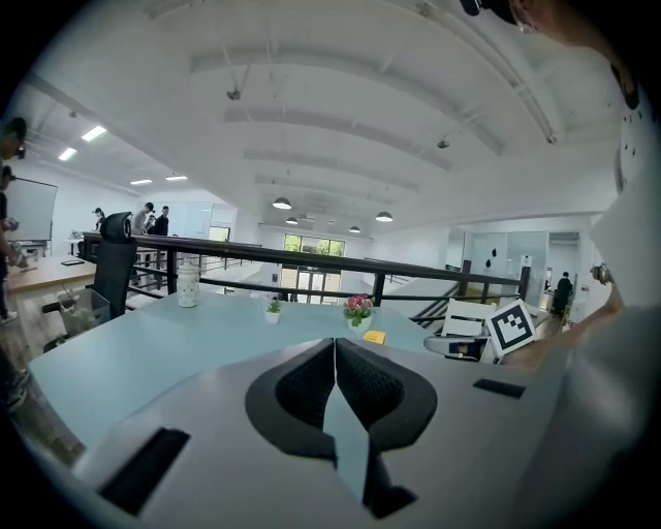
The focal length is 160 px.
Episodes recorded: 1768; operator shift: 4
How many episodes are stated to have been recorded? The number of episodes recorded is 1768.
What's the depth of the spot located at <376, 337> in this frame in feet? Number only. 0.9
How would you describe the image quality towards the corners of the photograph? The corners are darkened to black by the strong vignetting of a wide-angle lens.
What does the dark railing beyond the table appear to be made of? Painted metal
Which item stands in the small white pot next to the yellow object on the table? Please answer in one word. Flowers
